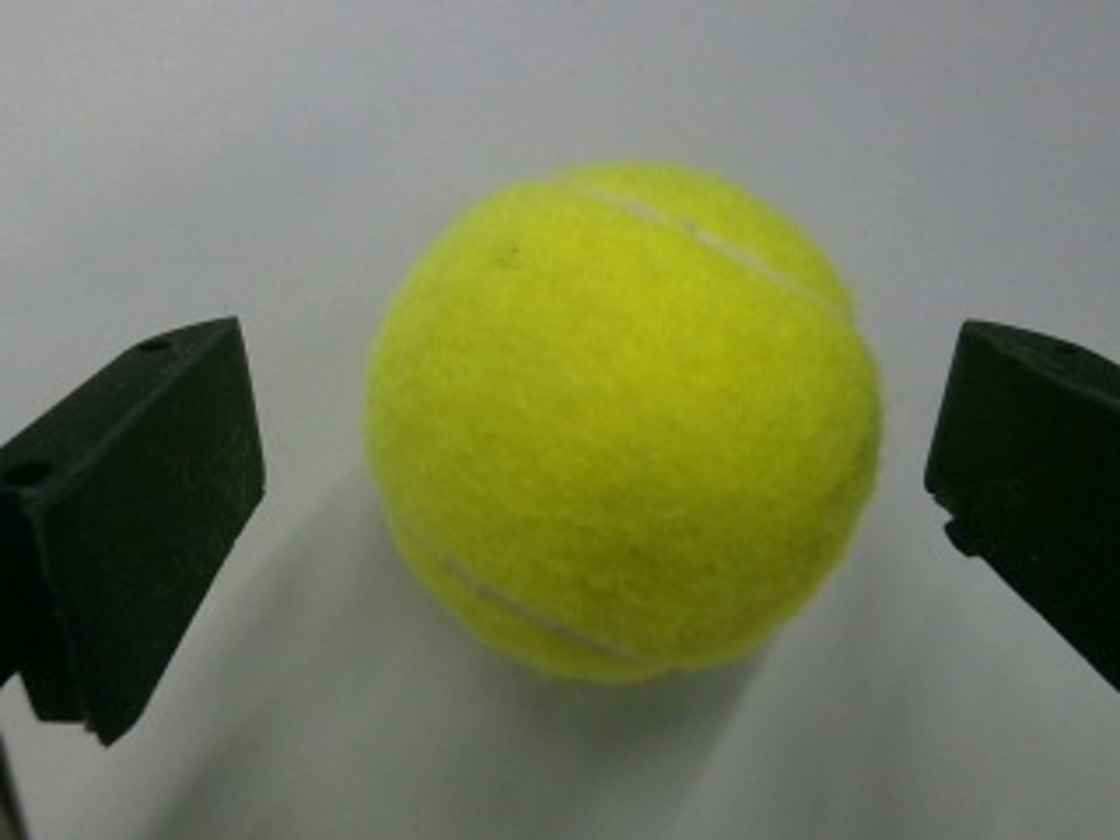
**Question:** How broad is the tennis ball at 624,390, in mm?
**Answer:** About 56 mm, judging by the image.

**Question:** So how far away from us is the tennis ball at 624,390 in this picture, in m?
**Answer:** 0.071 m from the camera.

